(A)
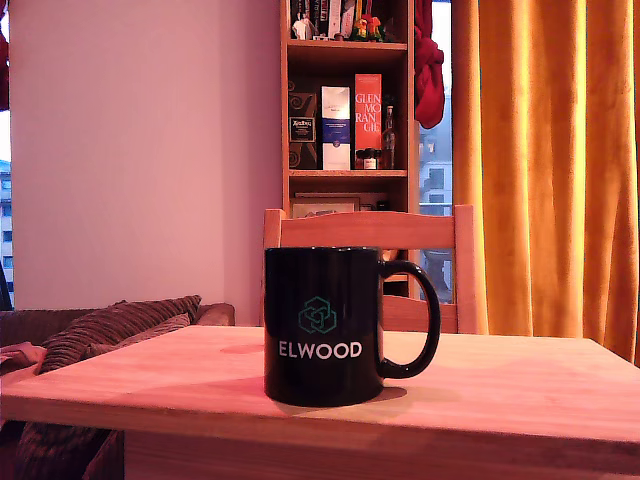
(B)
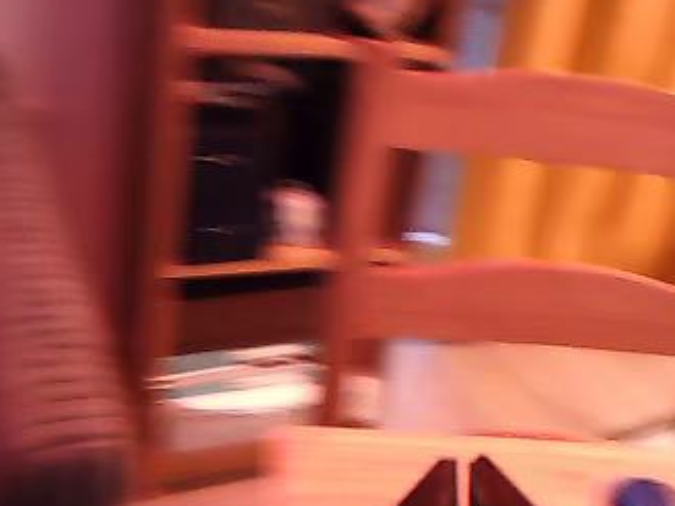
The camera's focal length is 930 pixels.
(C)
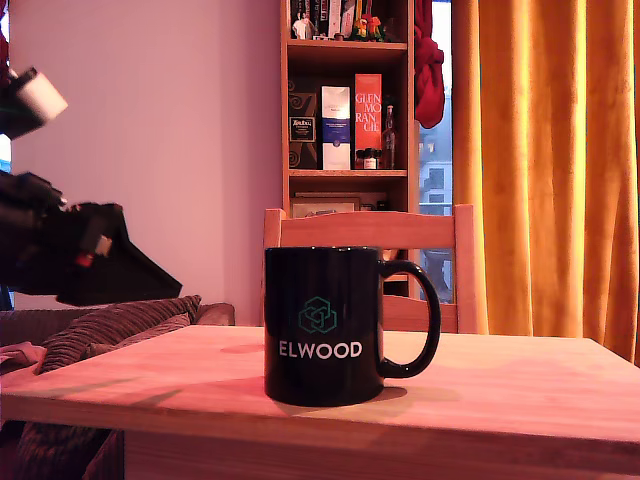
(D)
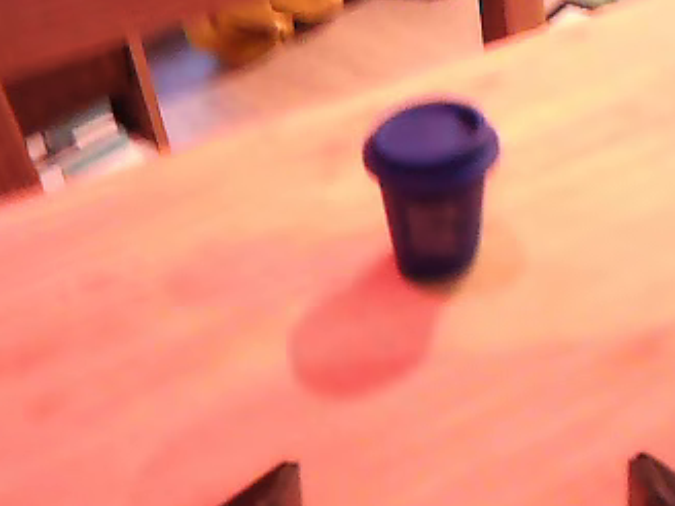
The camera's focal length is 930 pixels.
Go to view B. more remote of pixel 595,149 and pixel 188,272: pixel 188,272
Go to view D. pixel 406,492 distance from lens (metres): 0.210
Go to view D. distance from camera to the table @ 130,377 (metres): 0.245
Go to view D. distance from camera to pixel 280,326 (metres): 0.253
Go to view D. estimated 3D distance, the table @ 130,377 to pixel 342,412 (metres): 0.057
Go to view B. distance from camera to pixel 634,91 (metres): 0.602
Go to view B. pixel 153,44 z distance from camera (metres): 1.169
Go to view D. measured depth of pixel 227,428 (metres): 0.229
